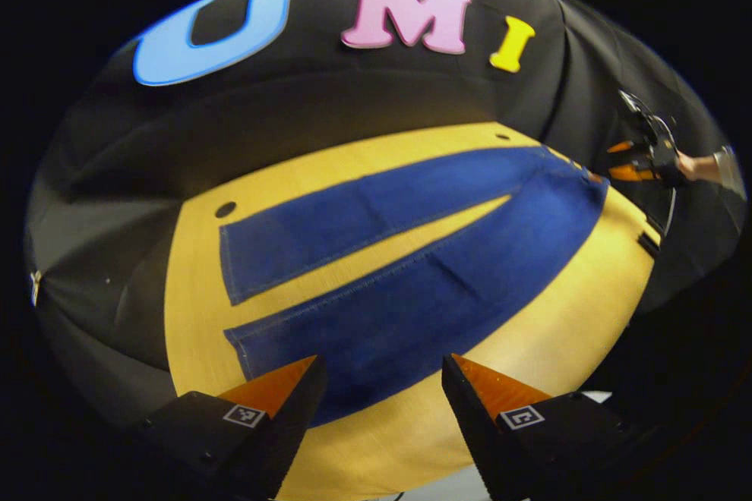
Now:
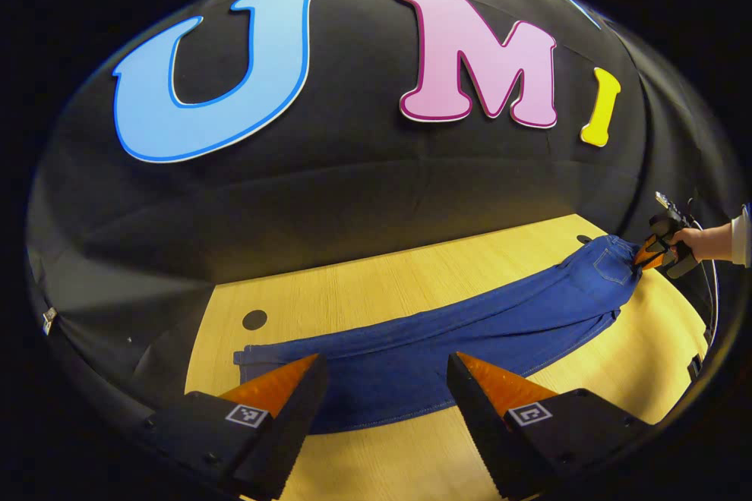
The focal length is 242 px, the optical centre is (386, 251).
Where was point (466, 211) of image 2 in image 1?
[393, 110]
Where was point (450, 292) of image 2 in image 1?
[383, 165]
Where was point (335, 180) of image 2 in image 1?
[294, 87]
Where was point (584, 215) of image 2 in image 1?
[505, 123]
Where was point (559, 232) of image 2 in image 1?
[481, 134]
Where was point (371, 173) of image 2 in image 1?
[319, 82]
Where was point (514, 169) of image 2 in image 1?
[431, 80]
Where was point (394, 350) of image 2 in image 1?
[343, 199]
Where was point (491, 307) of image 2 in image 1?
[416, 171]
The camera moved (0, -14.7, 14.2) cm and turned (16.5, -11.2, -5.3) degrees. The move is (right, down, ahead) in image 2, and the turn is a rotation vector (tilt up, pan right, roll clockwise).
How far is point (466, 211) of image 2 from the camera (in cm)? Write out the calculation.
Match in image 1: (393, 110)
Lens distortion: too large to triangulate
Depth by eye: about 46.3 cm
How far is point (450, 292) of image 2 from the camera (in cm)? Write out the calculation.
Match in image 1: (383, 165)
Lens distortion: too large to triangulate
Depth by eye: about 42.0 cm
